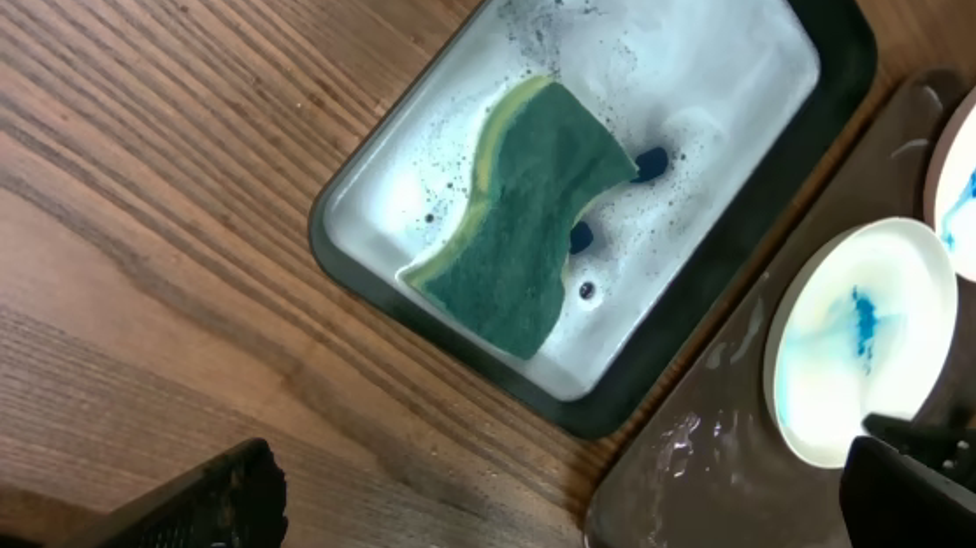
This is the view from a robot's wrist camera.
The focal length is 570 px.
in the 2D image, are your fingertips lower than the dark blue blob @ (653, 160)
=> Yes.
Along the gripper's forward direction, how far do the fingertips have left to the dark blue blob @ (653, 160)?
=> 22.9cm.
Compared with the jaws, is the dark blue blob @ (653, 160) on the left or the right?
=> Right.
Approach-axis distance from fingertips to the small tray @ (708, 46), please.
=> 25.5cm.
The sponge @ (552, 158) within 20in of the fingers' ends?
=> Yes.
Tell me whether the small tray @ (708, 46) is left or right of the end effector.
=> Right.
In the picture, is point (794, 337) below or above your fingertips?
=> Above.
